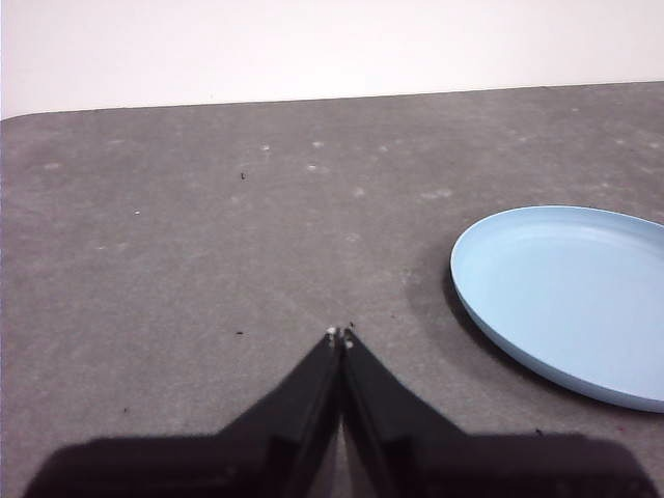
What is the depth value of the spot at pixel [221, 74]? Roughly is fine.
Approx. 29 inches
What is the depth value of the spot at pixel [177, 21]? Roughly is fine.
Approx. 27 inches
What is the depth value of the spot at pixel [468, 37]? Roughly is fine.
Approx. 30 inches
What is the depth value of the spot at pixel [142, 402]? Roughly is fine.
Approx. 10 inches
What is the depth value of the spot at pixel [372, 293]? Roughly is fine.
Approx. 14 inches
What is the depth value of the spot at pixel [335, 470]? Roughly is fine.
Approx. 9 inches
